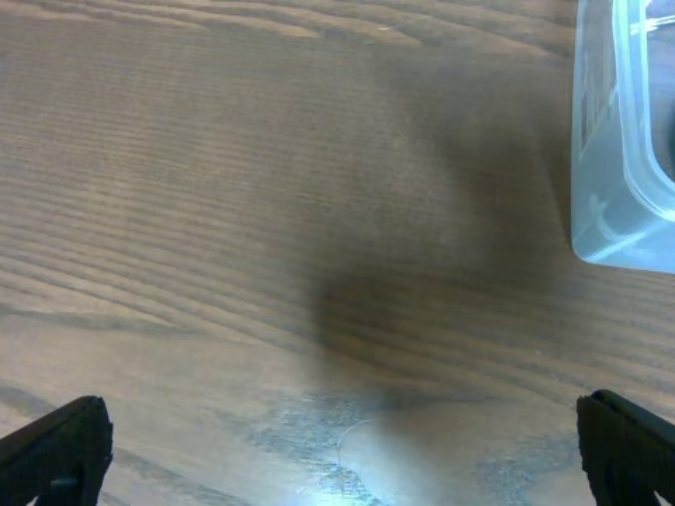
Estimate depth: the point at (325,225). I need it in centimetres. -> 23.9 centimetres
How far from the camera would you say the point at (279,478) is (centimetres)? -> 21.0 centimetres
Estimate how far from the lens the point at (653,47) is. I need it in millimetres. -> 230 millimetres
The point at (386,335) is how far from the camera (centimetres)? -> 21.8 centimetres
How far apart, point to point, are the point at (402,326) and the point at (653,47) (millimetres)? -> 198 millimetres
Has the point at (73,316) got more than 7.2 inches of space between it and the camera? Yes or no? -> Yes
